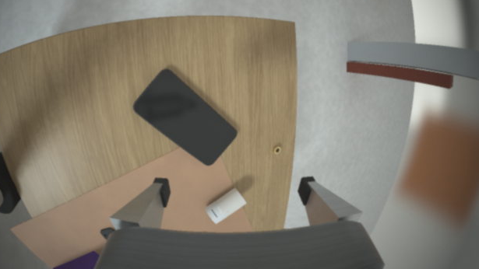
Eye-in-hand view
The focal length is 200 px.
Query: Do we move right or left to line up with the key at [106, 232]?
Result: left
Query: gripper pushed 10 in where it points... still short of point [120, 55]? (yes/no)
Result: no
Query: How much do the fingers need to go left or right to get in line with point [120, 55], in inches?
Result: 5.3 in left
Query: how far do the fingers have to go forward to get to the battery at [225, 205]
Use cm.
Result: 11.5 cm
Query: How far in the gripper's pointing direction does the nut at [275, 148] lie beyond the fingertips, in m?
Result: 0.181 m
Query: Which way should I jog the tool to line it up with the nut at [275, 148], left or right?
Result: right
